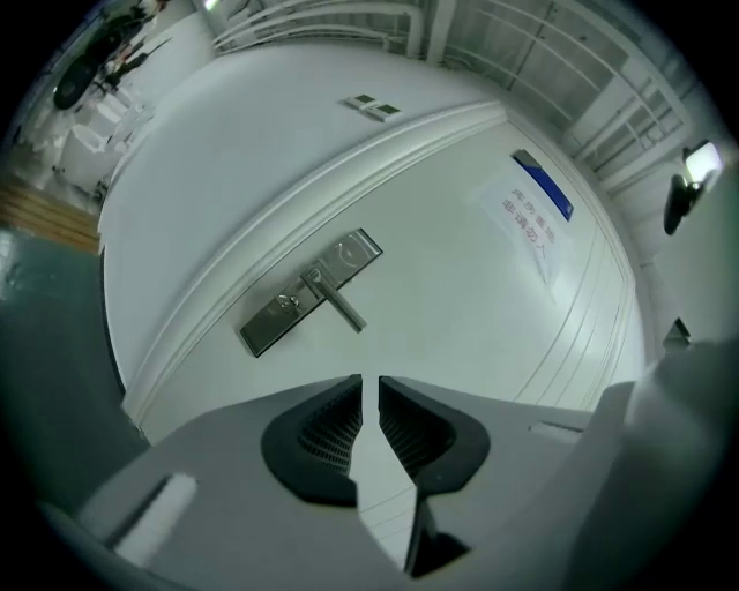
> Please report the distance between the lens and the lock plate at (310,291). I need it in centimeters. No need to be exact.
The camera is 32 cm from the lock plate at (310,291).
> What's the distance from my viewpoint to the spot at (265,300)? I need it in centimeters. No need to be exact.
It's about 31 cm away.
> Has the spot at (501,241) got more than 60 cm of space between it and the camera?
No.
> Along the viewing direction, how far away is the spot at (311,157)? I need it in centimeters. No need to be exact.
About 36 cm.
